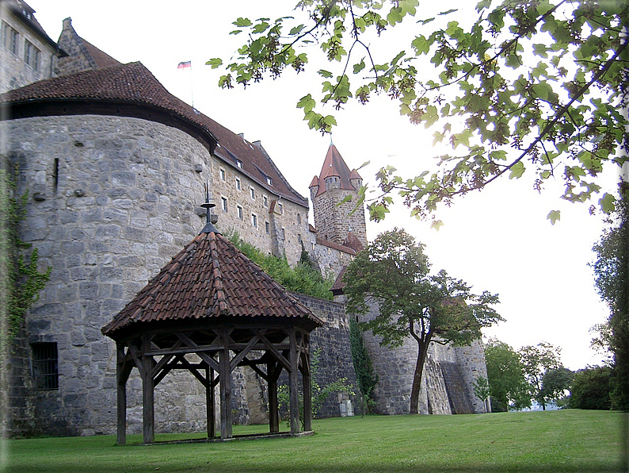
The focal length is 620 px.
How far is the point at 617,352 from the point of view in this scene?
19.5 m

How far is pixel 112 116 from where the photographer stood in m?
18.0

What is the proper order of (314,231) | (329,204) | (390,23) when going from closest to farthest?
(390,23)
(314,231)
(329,204)

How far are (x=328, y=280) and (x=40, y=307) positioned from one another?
30.2 meters

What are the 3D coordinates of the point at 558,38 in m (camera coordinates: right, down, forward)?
(2.12, -1.72, 5.39)

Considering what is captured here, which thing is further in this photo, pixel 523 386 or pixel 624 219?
pixel 523 386

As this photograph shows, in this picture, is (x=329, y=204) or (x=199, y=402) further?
(x=329, y=204)

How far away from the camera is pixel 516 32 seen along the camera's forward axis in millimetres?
5465

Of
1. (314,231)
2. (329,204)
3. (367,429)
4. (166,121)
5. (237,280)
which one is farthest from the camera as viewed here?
(329,204)

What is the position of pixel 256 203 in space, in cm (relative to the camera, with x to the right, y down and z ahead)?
(-405, -229, 4306)

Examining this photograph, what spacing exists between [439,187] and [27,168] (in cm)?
1482

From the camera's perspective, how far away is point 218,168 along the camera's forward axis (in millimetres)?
38031

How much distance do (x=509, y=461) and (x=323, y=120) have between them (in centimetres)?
413

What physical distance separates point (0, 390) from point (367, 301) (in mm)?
22235

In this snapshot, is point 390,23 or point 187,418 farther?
point 187,418

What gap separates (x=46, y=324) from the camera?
16641 mm

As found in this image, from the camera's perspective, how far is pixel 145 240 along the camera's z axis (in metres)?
17.6

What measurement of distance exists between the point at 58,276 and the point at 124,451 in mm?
8355

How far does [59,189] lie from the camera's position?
17.4m

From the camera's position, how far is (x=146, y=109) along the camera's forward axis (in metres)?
18.4

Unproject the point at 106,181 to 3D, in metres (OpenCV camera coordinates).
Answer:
(-5.89, -1.56, 17.52)

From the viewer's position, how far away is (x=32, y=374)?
16438 mm

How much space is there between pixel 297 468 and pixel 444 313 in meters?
24.7
